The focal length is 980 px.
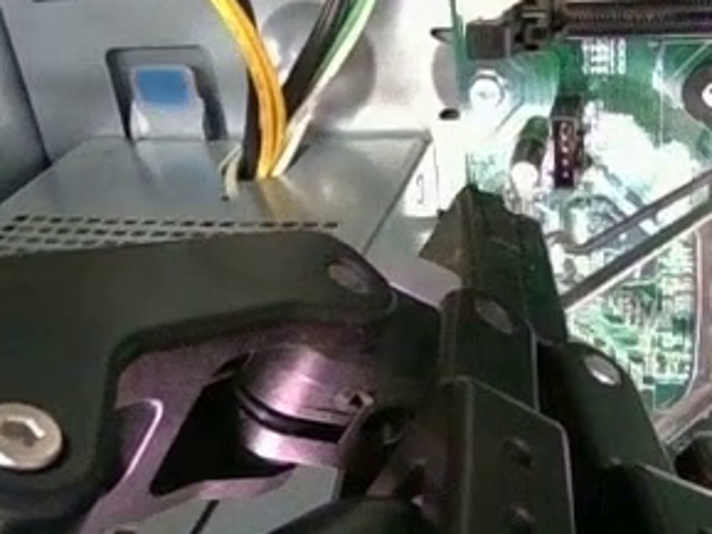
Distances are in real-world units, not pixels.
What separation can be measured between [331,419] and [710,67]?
109 mm

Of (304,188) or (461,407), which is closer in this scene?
(461,407)

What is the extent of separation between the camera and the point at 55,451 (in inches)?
2.85

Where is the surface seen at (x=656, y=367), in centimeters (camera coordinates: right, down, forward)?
(6.7, 2.3, 21.4)

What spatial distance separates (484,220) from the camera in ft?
0.498

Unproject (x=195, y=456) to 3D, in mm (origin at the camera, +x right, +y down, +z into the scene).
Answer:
(-17, 21, 107)

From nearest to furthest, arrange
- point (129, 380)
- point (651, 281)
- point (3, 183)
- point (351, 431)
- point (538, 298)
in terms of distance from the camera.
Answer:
1. point (129, 380)
2. point (351, 431)
3. point (538, 298)
4. point (651, 281)
5. point (3, 183)

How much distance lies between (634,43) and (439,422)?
4.39 inches

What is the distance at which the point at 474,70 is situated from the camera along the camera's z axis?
0.632 ft

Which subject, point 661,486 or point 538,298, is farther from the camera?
point 538,298

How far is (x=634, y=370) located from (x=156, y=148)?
0.121 metres

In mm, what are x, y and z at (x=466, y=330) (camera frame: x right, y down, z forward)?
(13, 8, 117)

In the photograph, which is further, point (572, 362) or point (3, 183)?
point (3, 183)

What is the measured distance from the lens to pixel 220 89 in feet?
0.733

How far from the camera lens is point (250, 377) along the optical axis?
0.112 m

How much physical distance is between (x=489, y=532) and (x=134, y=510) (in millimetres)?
40

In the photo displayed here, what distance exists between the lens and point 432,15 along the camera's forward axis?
0.200m

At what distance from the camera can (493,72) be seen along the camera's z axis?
0.192 meters

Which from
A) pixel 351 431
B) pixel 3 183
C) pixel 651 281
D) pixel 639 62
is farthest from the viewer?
pixel 3 183

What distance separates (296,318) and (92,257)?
0.070 ft

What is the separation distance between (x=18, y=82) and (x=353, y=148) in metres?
0.086

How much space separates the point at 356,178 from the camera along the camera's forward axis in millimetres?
199

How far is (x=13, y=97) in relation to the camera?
0.777ft
